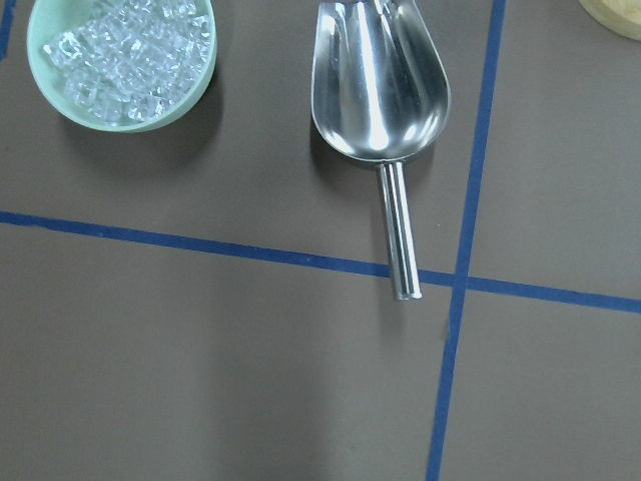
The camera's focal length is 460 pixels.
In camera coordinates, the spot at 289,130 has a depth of 36.9 cm.
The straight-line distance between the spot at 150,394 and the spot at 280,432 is 10.8 cm.
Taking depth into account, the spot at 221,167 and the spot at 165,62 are 8.7 cm apart.
